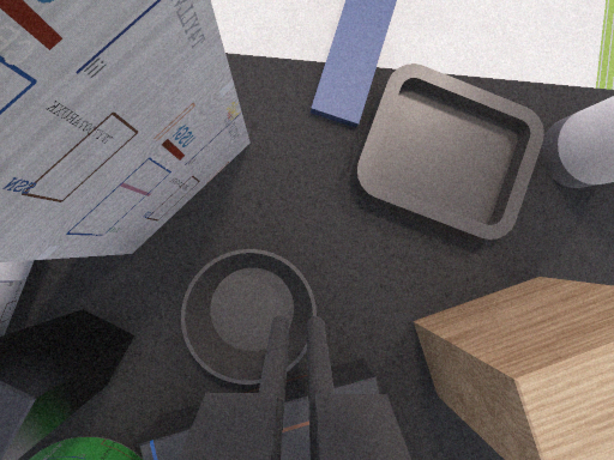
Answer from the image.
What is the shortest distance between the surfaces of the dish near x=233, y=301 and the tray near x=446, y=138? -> Approximately 0.06 m.
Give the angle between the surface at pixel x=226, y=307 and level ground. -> Approximately 0 deg.
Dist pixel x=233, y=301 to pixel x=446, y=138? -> Approximately 0.16 m.
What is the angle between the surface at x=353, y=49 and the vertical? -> Approximately 90 deg.
